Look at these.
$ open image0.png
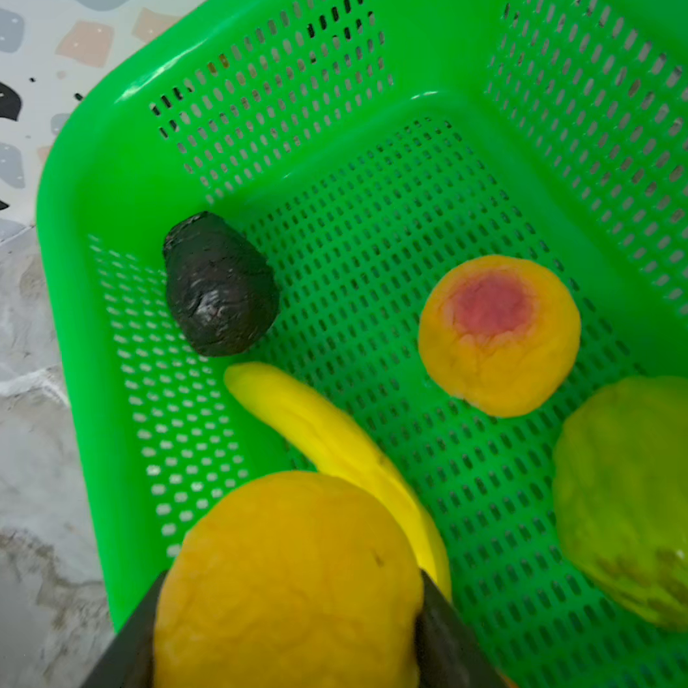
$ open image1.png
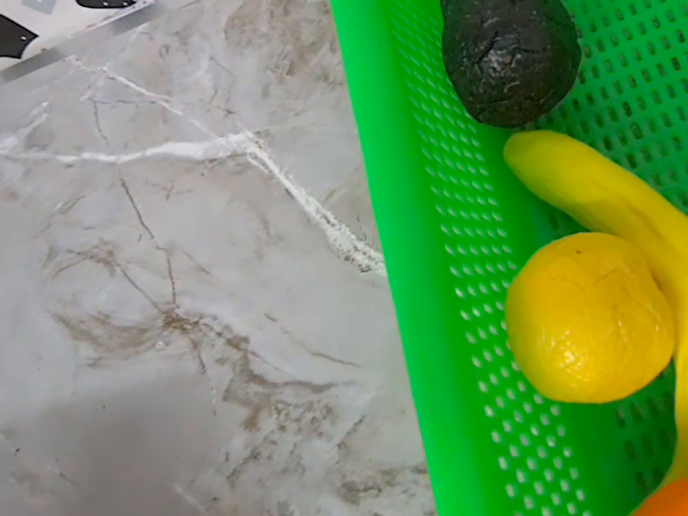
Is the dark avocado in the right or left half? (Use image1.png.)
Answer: right
